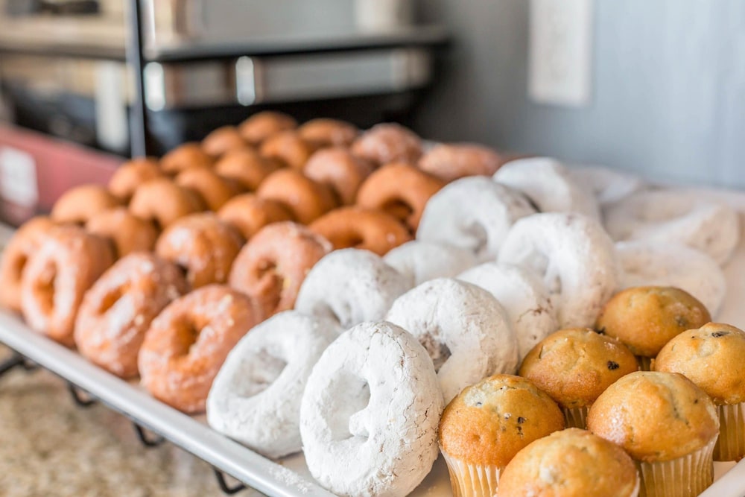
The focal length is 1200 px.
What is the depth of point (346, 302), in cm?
77.7
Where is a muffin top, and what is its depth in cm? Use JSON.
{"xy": [496, 419], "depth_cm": 63.4}
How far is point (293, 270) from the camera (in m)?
0.849
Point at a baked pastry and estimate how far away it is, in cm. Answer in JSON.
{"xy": [577, 368], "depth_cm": 67.1}
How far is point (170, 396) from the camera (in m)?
0.778
